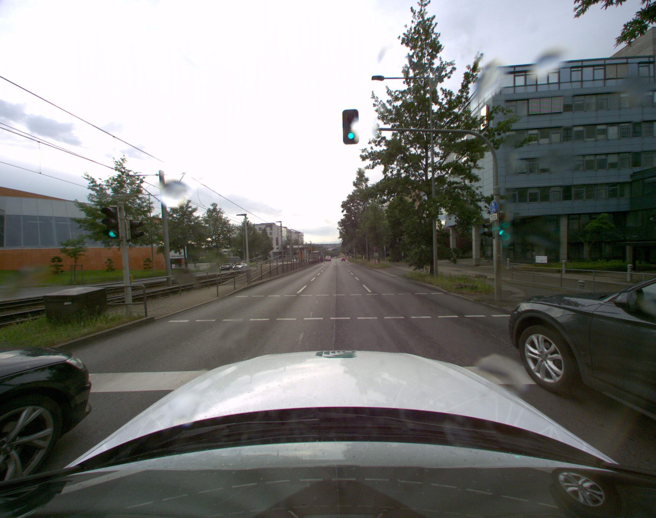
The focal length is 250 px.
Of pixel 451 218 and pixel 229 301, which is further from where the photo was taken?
pixel 451 218

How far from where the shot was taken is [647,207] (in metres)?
26.9

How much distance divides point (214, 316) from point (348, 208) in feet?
126

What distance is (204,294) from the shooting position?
1130 centimetres

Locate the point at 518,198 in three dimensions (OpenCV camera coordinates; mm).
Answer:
(26084, -8139, 34448)

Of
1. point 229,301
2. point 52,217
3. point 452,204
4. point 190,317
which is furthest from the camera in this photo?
point 52,217

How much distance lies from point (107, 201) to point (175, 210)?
43.0 feet

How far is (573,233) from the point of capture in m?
29.4

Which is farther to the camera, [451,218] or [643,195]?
[643,195]

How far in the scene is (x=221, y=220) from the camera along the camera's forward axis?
50.8 m

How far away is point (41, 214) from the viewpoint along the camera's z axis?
35.7 m

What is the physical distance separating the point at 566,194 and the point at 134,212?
51.6m

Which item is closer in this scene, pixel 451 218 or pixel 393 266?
pixel 451 218

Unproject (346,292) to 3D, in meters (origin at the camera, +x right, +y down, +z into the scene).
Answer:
(0.64, 1.57, 11.28)

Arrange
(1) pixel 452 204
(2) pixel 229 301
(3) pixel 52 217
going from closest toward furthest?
(2) pixel 229 301
(1) pixel 452 204
(3) pixel 52 217

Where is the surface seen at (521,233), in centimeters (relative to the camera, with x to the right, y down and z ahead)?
(2609, -330, 3386)

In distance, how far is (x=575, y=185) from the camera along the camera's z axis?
2866 cm

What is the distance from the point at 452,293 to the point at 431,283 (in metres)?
3.05

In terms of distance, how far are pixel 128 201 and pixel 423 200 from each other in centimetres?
3211

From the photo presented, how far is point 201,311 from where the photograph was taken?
7.61 metres

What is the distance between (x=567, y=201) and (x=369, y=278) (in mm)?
27853

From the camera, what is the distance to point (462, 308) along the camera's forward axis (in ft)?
23.9

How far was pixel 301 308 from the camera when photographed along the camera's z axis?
25.2 feet
